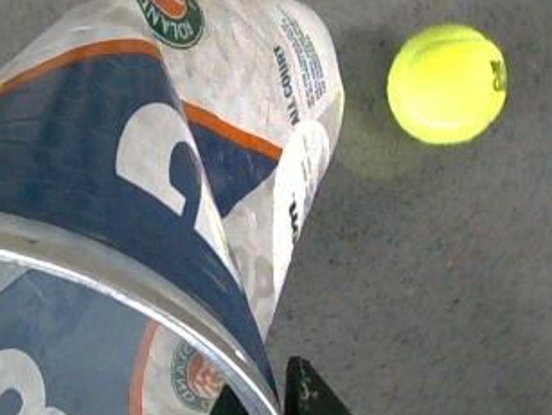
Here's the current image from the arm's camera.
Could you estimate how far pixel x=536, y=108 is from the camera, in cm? Roughly 51.3 cm from the viewpoint.
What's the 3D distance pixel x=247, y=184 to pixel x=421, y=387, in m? About 0.302 m apart.
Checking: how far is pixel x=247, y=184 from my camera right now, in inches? Looks like 5.7 in.
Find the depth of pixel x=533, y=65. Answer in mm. The depth is 522 mm.
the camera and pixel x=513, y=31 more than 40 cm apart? yes
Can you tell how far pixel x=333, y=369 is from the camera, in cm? Approximately 39.0 cm.
